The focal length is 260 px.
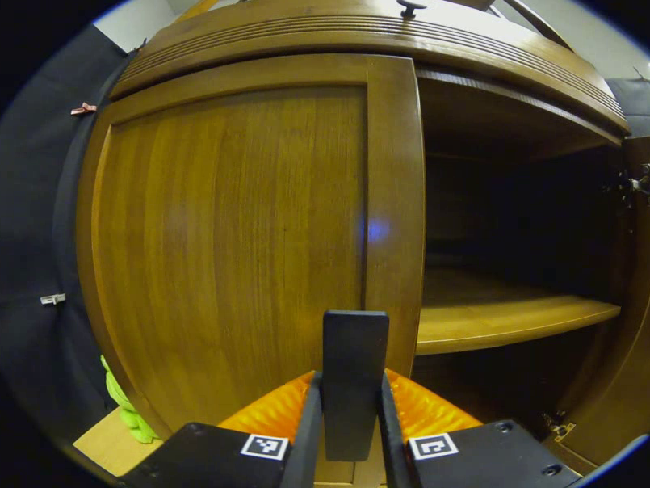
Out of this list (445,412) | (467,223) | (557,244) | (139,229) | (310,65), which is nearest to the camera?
(445,412)

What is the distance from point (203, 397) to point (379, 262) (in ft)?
0.661

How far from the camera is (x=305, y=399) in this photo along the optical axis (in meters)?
0.099

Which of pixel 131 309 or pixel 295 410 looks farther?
pixel 131 309

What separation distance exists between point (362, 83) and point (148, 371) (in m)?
0.317

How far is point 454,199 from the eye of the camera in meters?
0.482

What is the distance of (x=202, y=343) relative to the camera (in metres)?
0.164

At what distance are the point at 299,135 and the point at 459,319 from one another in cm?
19.1

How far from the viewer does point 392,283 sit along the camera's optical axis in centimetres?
14.2

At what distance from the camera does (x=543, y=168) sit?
0.906 feet

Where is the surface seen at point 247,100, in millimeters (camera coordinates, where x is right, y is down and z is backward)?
(-54, -110, -144)

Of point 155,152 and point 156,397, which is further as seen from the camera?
point 156,397

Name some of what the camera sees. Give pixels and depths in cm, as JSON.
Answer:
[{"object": "bare shelf", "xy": [503, 313], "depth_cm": 17.5}, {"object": "flat black handle", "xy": [354, 378], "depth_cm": 10.6}]

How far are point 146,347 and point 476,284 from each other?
0.378 m

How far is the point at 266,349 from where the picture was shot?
0.527 feet

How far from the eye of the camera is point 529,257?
1.046 ft

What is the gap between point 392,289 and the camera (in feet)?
0.467

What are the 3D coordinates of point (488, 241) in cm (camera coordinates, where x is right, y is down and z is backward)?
(33.1, -0.9, -44.9)
